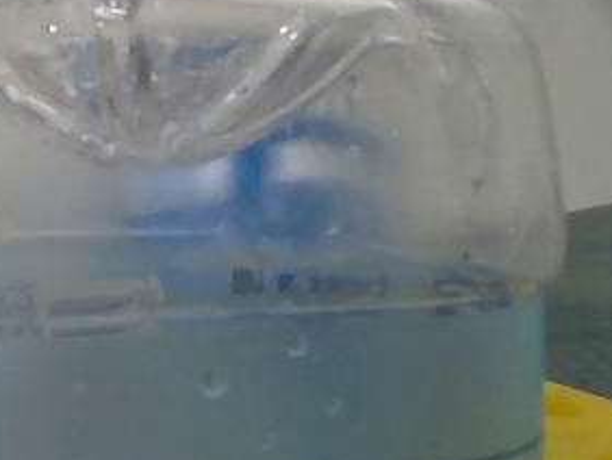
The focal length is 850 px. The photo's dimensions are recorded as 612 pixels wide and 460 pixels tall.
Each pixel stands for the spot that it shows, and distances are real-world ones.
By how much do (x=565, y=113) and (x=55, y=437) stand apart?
0.343m

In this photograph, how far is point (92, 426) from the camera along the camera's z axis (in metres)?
0.057

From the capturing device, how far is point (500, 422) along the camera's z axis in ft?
0.222

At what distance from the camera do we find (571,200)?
0.363 m

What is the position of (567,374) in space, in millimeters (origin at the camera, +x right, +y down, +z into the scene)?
(52, 29, 189)

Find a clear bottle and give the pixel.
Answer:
[170,248]

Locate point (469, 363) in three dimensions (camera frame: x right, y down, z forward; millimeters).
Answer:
(12, 10, 66)

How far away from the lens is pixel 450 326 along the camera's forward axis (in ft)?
0.215

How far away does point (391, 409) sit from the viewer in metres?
0.062

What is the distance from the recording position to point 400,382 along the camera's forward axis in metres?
0.063

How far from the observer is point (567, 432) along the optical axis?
0.081 m

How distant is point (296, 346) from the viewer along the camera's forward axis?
0.198ft

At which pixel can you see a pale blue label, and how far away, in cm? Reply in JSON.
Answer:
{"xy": [181, 337], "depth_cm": 5.8}
